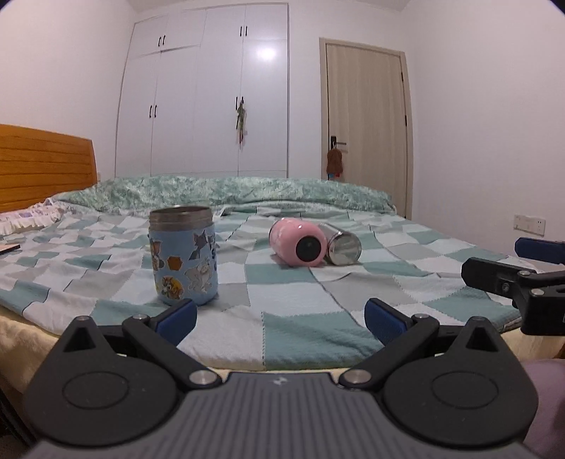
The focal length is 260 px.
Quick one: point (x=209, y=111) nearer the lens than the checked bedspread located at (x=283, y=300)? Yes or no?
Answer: No.
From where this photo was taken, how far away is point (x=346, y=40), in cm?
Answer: 204.4 cm.
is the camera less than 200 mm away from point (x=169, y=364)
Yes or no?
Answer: Yes.
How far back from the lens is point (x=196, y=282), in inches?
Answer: 11.1 in.
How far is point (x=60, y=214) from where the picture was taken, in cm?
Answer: 90.6 cm.
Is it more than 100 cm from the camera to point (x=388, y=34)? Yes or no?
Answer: Yes.
